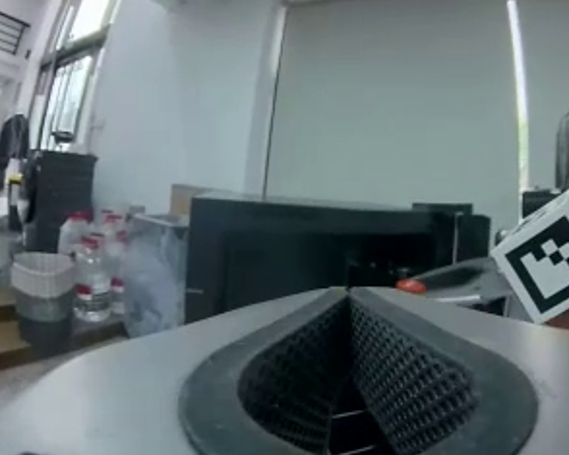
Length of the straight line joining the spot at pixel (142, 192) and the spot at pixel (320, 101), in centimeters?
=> 173.7 centimeters
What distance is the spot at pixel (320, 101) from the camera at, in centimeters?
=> 191.3 centimeters
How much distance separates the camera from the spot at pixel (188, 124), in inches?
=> 87.8 inches
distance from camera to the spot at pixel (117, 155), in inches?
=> 107.0 inches
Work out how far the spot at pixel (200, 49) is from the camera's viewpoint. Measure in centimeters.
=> 213.8 centimeters
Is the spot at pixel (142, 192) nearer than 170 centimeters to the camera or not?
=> no
